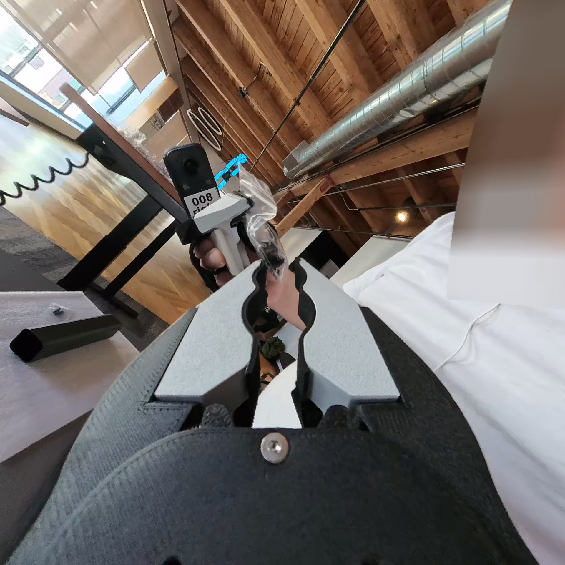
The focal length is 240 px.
1. I'd like the distance from the camera to the point at x=140, y=31.
4.51 m
2. I'd like the distance from the camera to the bare forearm at x=285, y=301.
0.34 m
3. I'd like the distance from the camera to the point at x=334, y=20.
2.37 m
4. I'd like the distance from the camera to the point at x=365, y=322.
0.09 m
5. I'd like the distance from the camera to the point at x=78, y=211.
2.74 m
